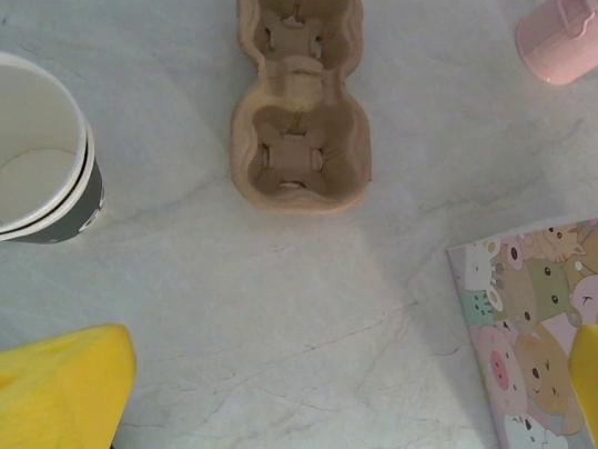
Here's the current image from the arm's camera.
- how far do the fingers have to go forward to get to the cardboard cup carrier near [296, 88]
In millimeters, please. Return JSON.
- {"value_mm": 262}
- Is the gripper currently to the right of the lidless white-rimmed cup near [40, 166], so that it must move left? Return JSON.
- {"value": true}
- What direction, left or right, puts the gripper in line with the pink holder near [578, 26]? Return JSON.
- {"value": "right"}
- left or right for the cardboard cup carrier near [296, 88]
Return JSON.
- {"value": "left"}
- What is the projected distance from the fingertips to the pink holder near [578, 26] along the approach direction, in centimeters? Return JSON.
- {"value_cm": 36.8}
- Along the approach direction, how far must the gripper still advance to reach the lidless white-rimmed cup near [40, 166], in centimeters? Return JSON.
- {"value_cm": 20.1}
